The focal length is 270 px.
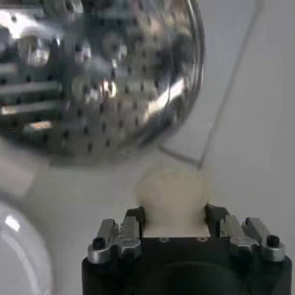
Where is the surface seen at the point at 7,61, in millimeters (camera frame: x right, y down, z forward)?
(-154, -95, 302)

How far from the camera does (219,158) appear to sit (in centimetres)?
59.5

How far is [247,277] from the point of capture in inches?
5.22

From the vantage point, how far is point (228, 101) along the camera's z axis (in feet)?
2.052

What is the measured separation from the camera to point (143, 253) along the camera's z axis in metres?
0.152

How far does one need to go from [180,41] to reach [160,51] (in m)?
0.029

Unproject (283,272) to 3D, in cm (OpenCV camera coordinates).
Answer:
(7.3, 6.7, 13.4)

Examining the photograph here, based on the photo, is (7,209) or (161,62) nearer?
(161,62)

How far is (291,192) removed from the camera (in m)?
0.688

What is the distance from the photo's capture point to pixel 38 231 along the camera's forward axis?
0.445 meters

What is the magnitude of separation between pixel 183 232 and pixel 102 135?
17.2 cm

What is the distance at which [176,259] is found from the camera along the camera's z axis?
0.469 feet

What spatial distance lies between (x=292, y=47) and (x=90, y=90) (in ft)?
2.035

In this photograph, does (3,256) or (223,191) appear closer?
(3,256)

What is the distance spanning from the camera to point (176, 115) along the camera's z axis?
33.5cm

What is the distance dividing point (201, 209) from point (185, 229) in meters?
0.022

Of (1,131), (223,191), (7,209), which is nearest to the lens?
(1,131)
